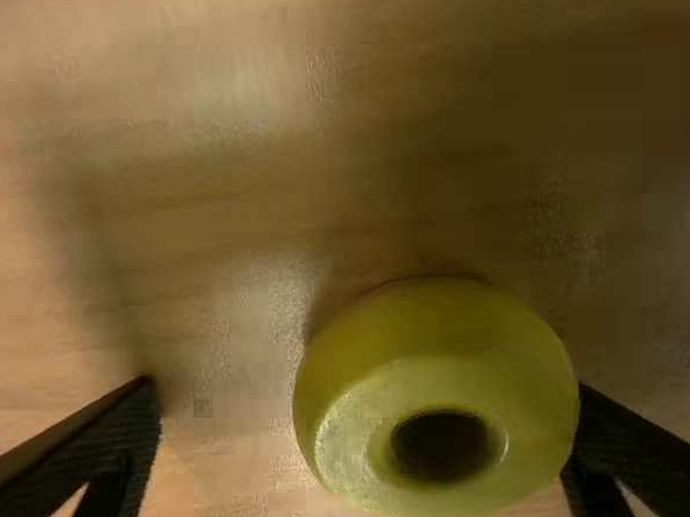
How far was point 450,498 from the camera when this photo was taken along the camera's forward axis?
0.252ft

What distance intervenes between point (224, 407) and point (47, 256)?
4.5cm

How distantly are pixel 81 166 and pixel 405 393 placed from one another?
5.8 centimetres

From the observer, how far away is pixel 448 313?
65 millimetres

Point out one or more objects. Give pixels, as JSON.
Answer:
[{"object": "yellow ring", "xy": [378, 390]}]

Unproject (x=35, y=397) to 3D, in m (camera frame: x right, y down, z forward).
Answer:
(-0.064, 0.029, 0.094)

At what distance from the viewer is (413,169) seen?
0.226 feet

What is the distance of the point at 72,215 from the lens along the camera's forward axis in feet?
0.238

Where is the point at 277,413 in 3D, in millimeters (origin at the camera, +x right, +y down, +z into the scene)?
(-14, 33, 97)

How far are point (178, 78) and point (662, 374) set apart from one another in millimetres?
104

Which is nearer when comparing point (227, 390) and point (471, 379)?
point (471, 379)

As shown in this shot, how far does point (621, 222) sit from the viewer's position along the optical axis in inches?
2.91

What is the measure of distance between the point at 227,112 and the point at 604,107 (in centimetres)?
5.4

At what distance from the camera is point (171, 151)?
2.65 inches

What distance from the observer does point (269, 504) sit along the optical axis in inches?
4.48

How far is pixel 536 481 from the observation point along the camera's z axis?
0.245ft

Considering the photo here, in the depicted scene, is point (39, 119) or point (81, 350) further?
point (81, 350)
